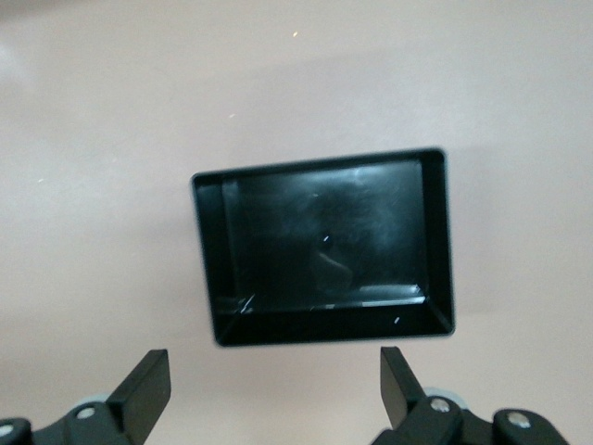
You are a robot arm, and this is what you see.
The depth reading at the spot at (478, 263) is 53.2 cm.
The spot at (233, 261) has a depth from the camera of 57.6 cm.
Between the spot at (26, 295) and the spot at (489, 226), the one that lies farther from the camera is the spot at (26, 295).
